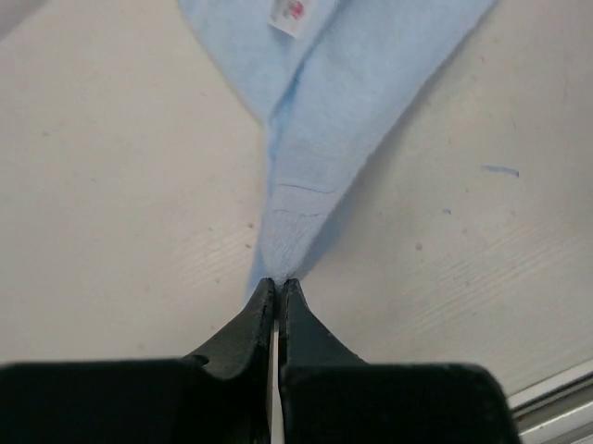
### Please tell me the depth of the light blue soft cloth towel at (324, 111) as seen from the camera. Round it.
That's 25 cm.

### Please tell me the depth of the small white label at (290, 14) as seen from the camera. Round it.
That's 27 cm.

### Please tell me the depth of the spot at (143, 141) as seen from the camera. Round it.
That's 29 cm.

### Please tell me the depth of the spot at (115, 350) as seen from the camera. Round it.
That's 29 cm.

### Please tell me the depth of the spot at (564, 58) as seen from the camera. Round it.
That's 24 cm.

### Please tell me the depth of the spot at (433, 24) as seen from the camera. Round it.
That's 25 cm.

